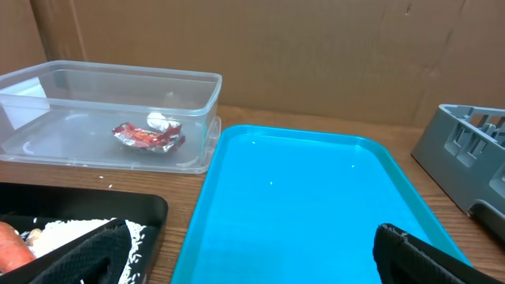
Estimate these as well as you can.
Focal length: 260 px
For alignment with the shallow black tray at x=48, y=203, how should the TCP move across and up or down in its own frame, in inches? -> Left: 8.9 inches, down: 4.4 inches
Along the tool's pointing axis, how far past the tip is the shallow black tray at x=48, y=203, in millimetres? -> 151 millimetres
